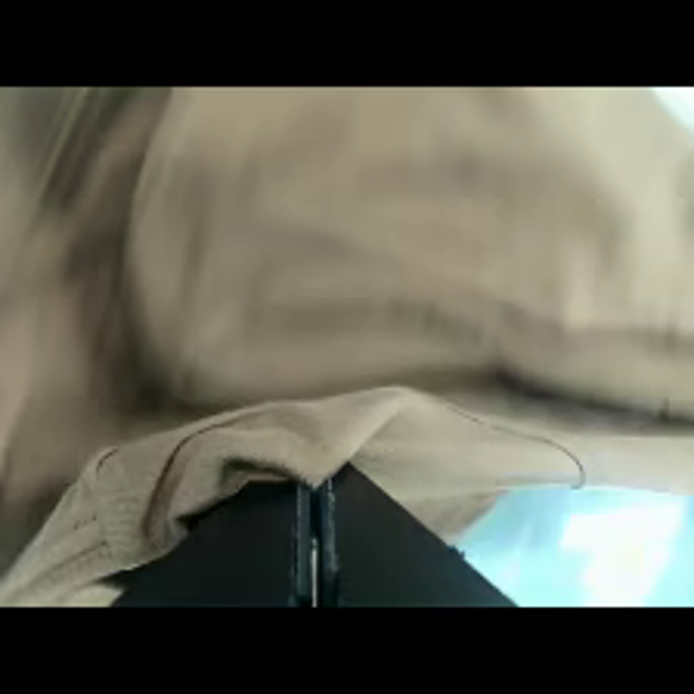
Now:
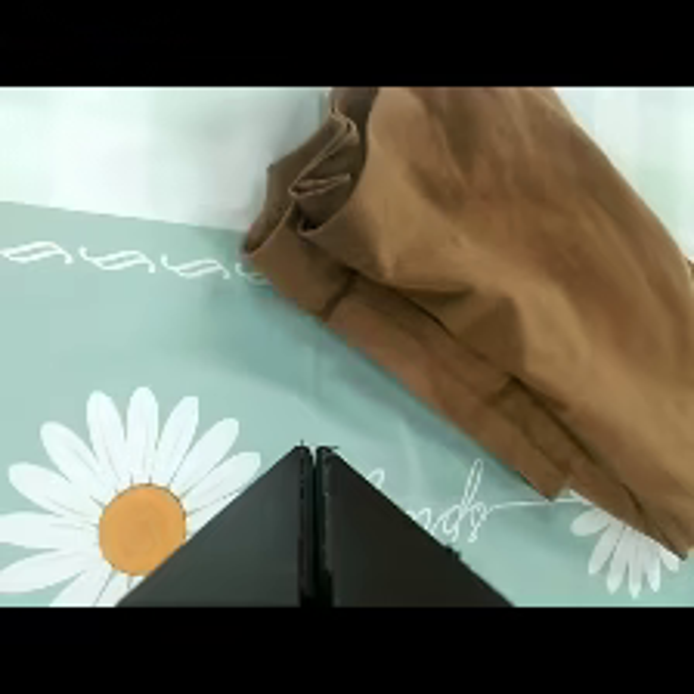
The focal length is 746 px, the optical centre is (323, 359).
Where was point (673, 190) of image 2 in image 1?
out of view
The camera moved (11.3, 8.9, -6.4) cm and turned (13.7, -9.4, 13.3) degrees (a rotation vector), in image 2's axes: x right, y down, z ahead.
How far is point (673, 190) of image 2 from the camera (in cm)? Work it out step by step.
In image 1: out of view, so can't triangulate
Depth ≈ 49.0 cm
